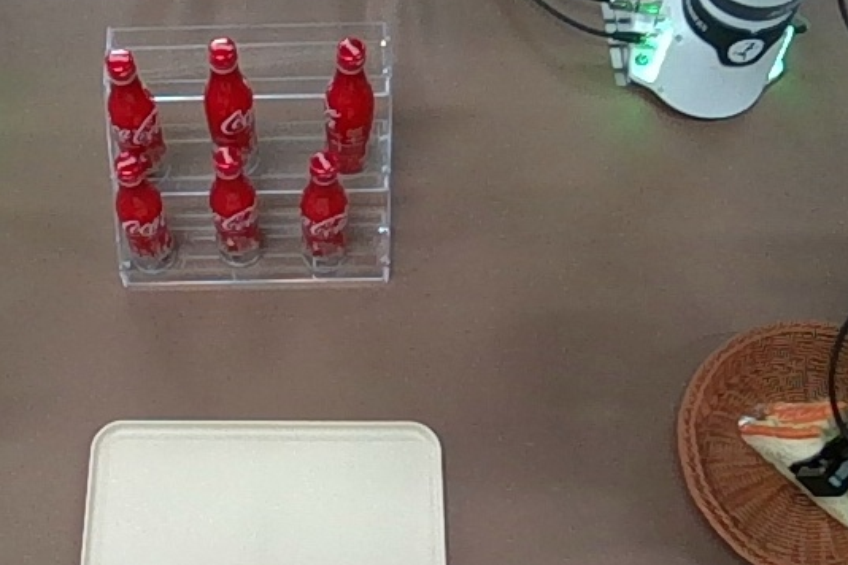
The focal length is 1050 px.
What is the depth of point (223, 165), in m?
1.052
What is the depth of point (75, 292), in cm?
120.1
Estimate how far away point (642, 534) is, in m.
1.066
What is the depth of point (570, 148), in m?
1.246
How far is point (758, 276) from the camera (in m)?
1.169
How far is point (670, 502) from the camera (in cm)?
107.7
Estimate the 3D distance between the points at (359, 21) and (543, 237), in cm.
37.8
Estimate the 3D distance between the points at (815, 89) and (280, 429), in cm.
76.5
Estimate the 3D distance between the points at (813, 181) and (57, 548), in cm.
95.0
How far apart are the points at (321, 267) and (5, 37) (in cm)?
53.4
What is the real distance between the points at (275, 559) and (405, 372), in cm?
25.2
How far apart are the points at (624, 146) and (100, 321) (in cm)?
64.9
